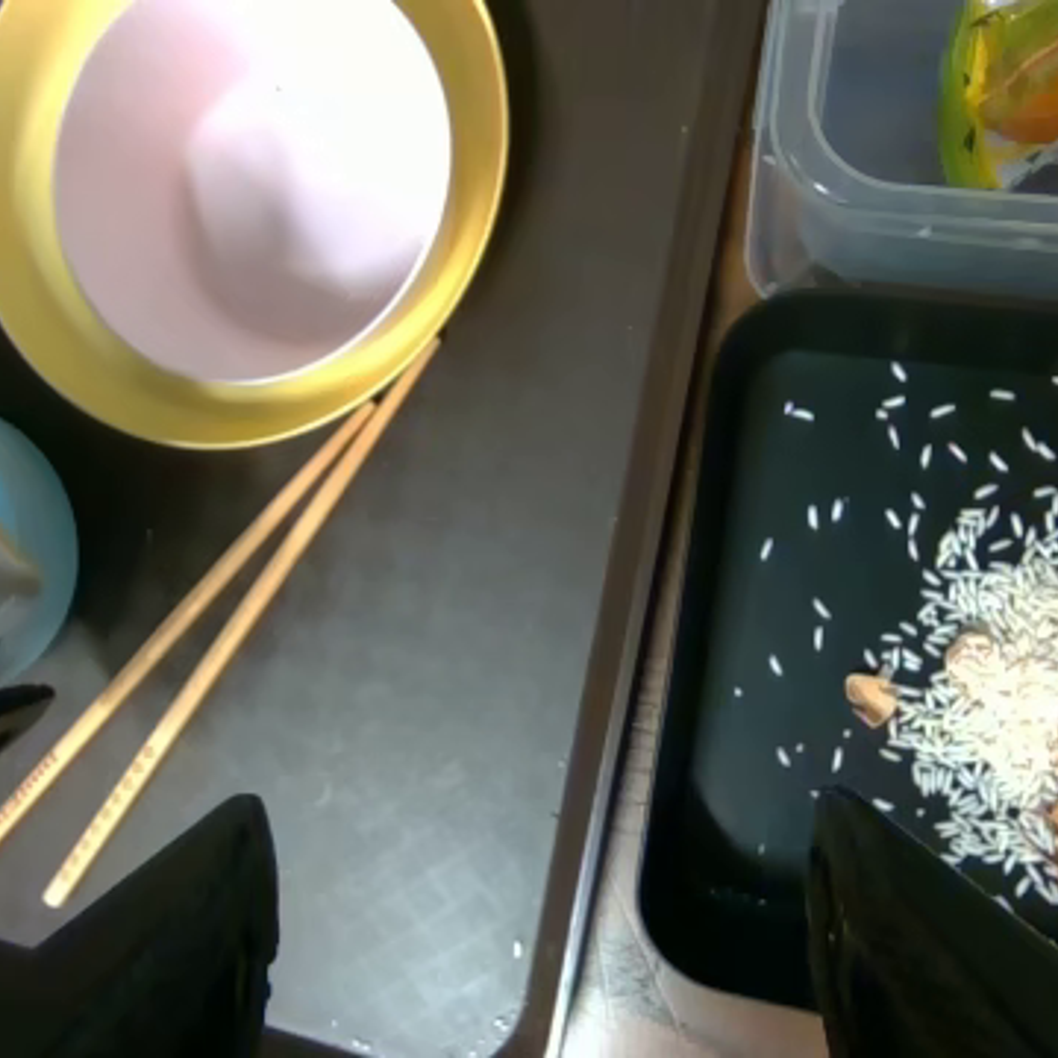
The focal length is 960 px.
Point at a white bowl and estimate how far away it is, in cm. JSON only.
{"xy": [254, 148], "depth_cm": 30.9}
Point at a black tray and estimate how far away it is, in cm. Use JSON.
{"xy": [815, 342], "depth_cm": 27.6}
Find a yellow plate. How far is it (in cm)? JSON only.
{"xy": [168, 409], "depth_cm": 30.9}
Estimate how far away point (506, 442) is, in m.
0.30
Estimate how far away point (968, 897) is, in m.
0.07
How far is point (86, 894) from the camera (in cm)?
33.9
